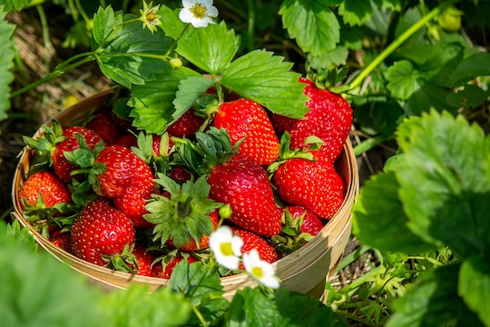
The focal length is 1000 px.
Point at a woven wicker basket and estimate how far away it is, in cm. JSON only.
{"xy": [287, 269], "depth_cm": 58.1}
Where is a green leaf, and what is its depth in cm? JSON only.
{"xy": [448, 183], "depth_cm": 47.5}
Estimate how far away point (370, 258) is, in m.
0.714
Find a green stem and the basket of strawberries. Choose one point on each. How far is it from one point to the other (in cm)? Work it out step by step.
Green stem: at (53, 74), depth ≈ 59.9 cm
Basket of strawberries: at (191, 162), depth ≈ 59.7 cm
Difference in the image plane ≈ 9.8 cm
Depth difference = 59.9 − 59.7 = 0.2 cm
Straight-line distance = √(difference in the image plane² + depth difference²) = √(9.8² + 0.2²) = 9.8 cm
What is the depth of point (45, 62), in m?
0.823
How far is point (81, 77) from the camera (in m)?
0.830
